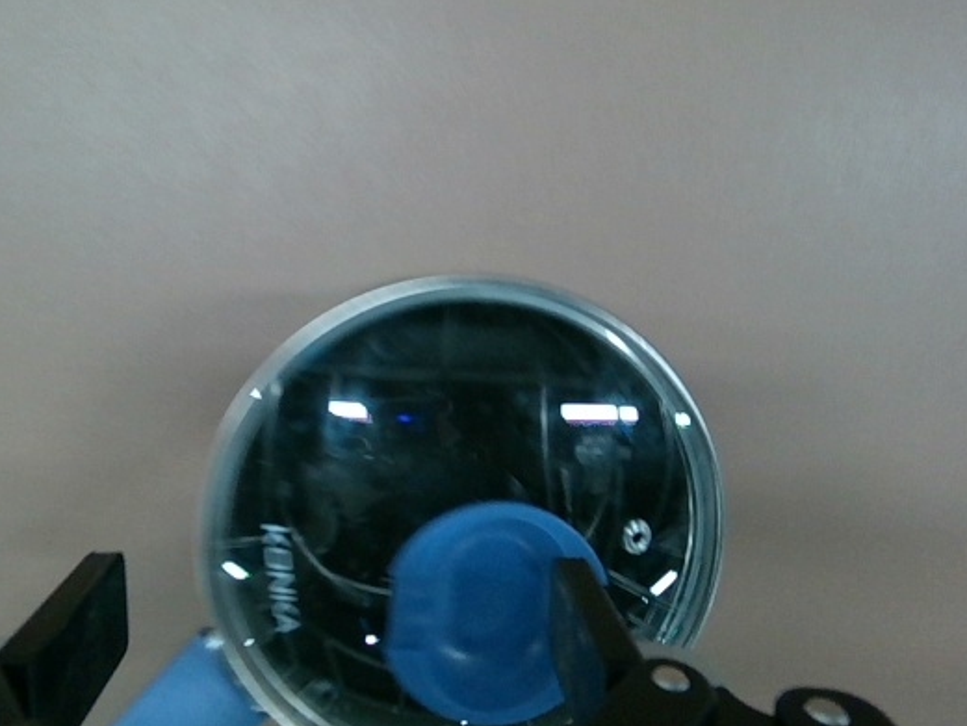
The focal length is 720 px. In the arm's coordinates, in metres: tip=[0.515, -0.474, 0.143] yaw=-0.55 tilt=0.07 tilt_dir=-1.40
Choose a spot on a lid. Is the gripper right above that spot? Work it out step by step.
Lid: pixel (437, 396)
Spot straight below the gripper: (345, 467)
Offset right in the image ≈ 0.030 m
Offset up in the image ≈ 0.022 m
Image right, in the arm's axes = (cos(yaw), sin(yaw)) = (cos(-0.55), sin(-0.55)) = (0.853, -0.523)
Image up, in the arm's axes = (-sin(yaw), cos(yaw)) = (0.523, 0.853)
Move = offset right × image right + offset up × image up = 0.030 × (0.853, -0.523) + 0.022 × (0.523, 0.853) = (0.037, 0.003) m
Target = tip + move = (0.515, -0.474) + (0.037, 0.003) = (0.552, -0.471) m
Length of the move = √(0.037² + 0.003²) = 0.037 m
Lined up (within 0.02 m)? 0.037 ≥ 0.02, so no
